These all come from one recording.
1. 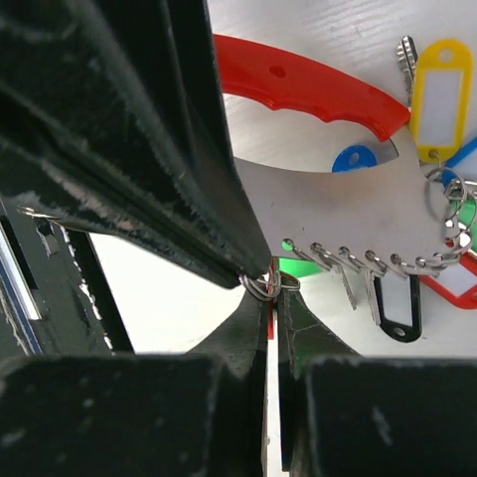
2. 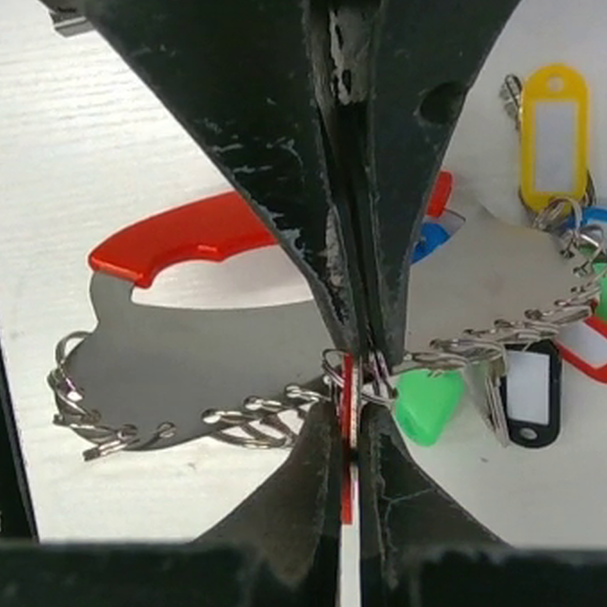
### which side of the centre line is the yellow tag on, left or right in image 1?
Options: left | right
right

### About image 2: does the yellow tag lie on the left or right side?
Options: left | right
right

